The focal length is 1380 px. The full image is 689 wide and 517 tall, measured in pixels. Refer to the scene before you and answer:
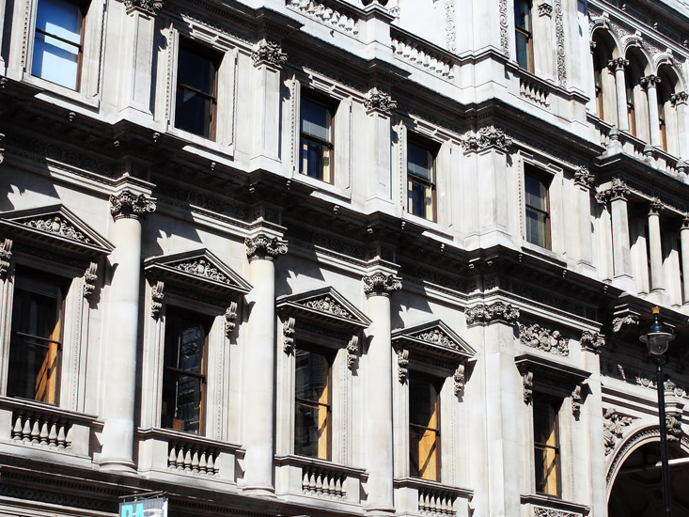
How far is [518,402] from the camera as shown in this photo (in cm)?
3249

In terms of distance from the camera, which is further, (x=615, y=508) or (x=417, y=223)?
(x=615, y=508)

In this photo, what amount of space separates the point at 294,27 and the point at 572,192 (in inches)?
376

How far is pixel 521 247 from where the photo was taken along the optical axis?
3330cm

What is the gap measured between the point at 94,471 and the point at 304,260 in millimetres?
7596

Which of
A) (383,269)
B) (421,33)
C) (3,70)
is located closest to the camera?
(3,70)

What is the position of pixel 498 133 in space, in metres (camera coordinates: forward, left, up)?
(34.37, -3.81, 3.10)

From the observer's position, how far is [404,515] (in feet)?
97.6

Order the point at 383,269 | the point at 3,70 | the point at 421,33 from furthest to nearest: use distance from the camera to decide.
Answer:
the point at 421,33 > the point at 383,269 > the point at 3,70

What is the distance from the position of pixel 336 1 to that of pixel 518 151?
604cm

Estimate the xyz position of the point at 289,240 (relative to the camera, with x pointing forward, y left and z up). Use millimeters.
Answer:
(29670, 1192, 394)

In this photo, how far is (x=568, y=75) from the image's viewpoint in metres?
37.7

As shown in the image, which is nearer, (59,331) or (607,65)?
(59,331)

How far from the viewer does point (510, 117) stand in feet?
114

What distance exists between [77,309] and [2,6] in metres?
5.87

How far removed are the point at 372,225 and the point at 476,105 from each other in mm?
5375

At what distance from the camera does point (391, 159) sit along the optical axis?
32676 mm

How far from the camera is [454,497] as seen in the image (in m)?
31.2

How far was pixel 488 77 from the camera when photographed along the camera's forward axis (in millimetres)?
34782

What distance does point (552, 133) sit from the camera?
3572 cm

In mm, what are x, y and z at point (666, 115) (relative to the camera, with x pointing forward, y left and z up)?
(42811, -9898, 4404)

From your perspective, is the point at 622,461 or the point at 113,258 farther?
the point at 622,461

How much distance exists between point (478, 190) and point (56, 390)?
42.9 feet
